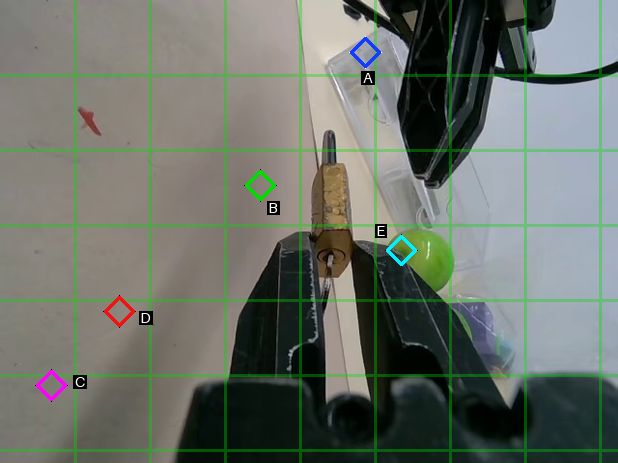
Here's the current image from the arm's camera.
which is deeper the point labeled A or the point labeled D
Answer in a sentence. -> Comparing how far the point labeled A and the point labeled D are from the camera, the farther is the point labeled A.
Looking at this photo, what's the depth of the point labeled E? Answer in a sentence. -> The estimated depth of the point labeled E from the camera is 42.2 cm.
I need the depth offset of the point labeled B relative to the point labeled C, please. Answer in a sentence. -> The depth of the point labeled B exceeds that of the point labeled C by 14.8 cm.
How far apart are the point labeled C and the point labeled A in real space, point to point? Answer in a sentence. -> Between the point labeled C and the point labeled A, the distance is 44.6 cm.
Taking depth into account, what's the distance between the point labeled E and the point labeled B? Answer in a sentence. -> The distance from the point labeled E to the point labeled B is 19.5 cm.
